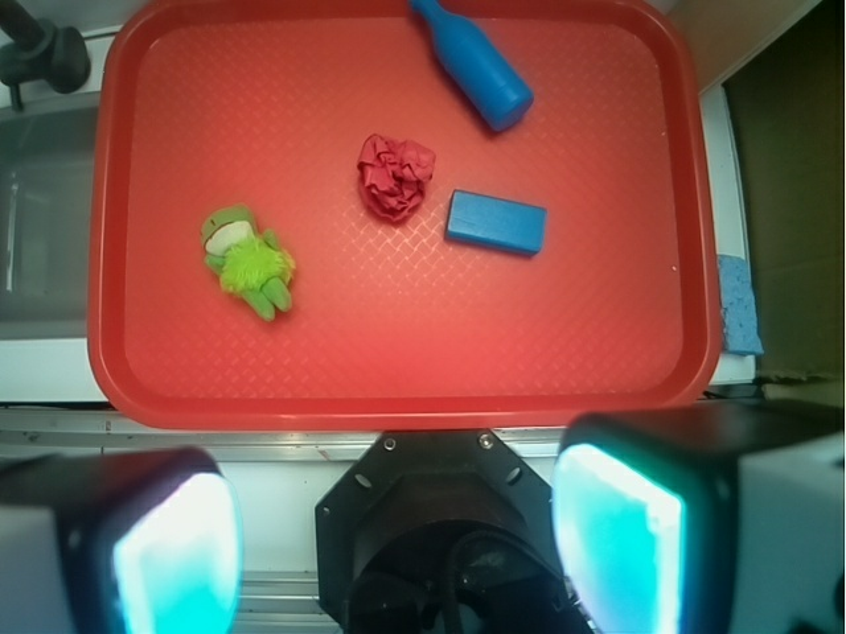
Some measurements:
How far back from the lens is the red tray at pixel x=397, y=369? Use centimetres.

29.3 cm

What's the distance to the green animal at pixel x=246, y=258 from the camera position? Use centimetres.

25.4 cm

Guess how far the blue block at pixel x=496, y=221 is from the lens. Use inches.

11.2 in

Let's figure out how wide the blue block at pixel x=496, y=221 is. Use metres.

0.032 m

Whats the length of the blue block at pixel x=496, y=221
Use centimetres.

6.6 cm

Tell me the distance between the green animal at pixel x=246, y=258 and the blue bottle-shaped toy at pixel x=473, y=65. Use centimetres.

19.0 cm

